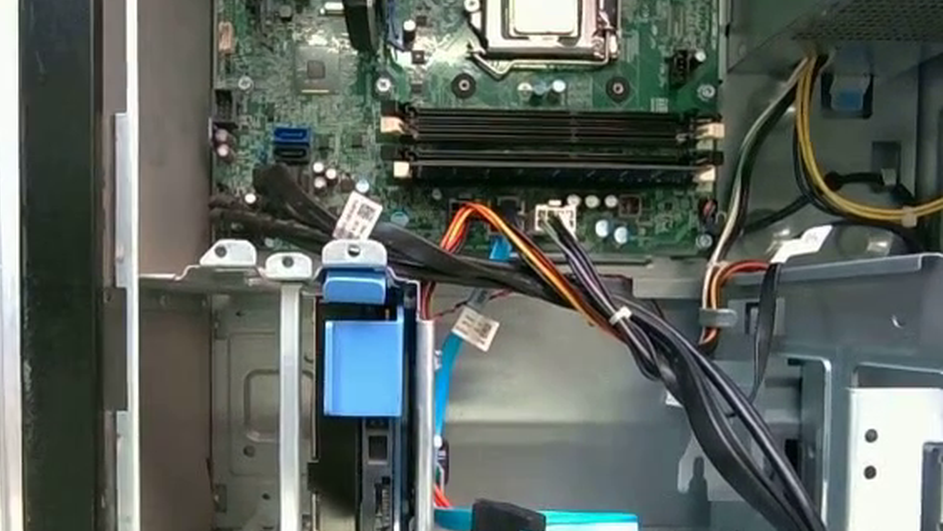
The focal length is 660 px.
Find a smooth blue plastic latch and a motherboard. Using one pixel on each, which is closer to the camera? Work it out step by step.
Smooth blue plastic latch: at (363, 349), depth ≈ 18.1 cm
Motherboard: at (526, 70), depth ≈ 31.8 cm
Compare the depths: 18.1 < 31.8
Closer: smooth blue plastic latch
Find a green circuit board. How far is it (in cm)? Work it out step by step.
Location: (287, 62)
Edges: (217, 91), (718, 91)
Span in the image = 718 - 217 = 501 px
True span ≈ 24.1 cm
Depth = focal length · true span / span in the image = 660 · 24.1 / 501 = 31.7 cm
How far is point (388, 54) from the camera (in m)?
0.317
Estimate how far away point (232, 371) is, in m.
0.334
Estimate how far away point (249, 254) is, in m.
0.178
